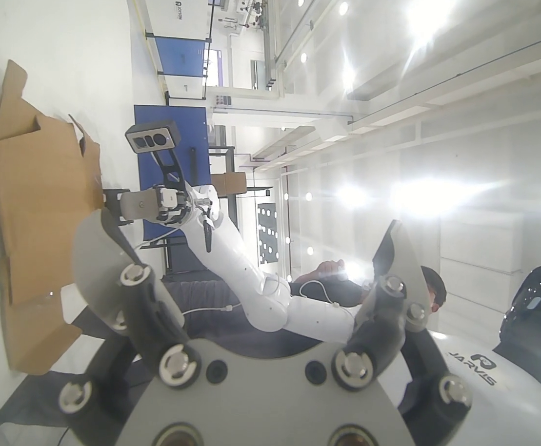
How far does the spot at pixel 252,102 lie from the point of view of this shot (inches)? It's 234.7 in away.
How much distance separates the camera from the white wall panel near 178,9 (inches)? About 127.2 in from the camera.
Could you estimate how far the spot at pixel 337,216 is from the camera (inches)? Around 260.8 in.
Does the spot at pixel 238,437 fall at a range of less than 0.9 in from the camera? No.
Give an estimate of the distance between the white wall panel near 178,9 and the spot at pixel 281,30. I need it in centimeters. About 334.4 cm.
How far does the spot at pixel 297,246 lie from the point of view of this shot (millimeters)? That's 7734 mm.
